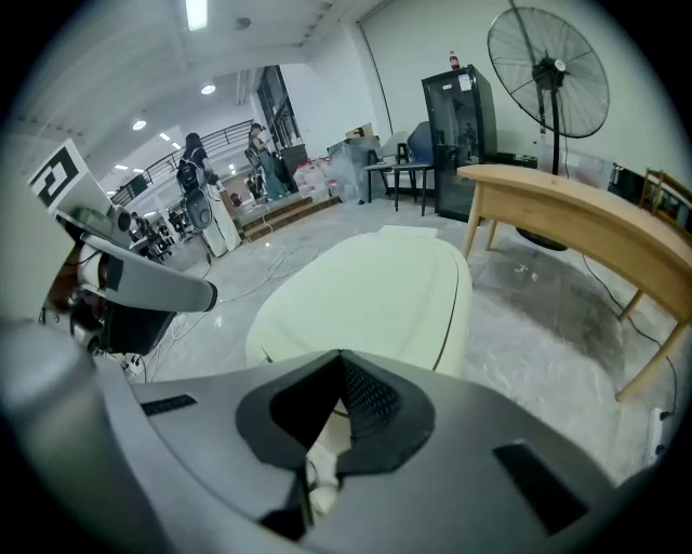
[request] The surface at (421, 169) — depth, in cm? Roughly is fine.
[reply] about 108 cm
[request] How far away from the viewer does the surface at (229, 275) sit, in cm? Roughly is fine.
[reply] about 131 cm
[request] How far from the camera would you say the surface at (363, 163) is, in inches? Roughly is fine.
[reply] about 69 in
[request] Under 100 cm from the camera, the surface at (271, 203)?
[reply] no
